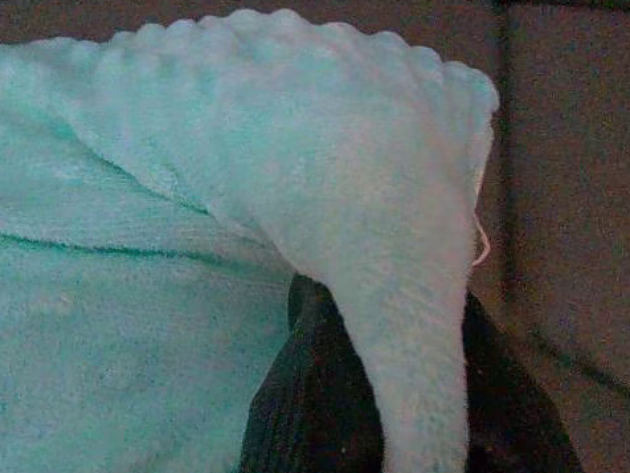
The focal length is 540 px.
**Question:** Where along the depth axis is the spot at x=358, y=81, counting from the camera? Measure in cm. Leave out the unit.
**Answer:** 9.1

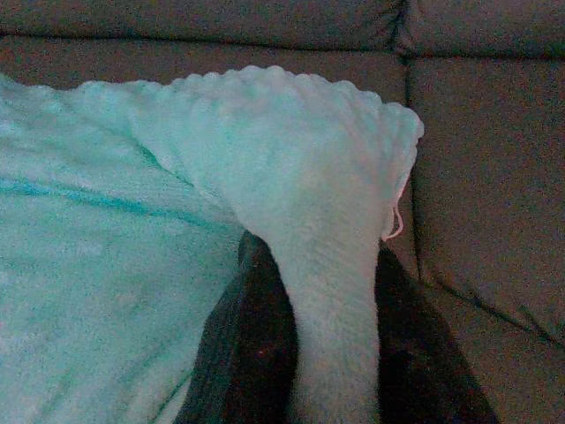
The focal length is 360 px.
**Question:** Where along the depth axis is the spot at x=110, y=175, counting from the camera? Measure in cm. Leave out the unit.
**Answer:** 10.9

